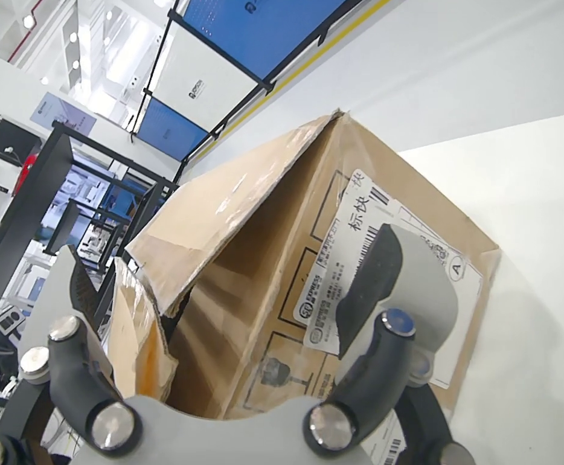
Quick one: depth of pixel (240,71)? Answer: About 272.3 centimetres
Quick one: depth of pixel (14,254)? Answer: About 83.7 centimetres
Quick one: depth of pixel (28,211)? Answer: About 78.6 centimetres
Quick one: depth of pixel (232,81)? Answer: About 285.7 centimetres
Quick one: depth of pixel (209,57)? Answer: About 261.6 centimetres
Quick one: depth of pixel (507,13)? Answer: About 102.6 centimetres
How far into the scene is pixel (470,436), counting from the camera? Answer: About 18.5 centimetres
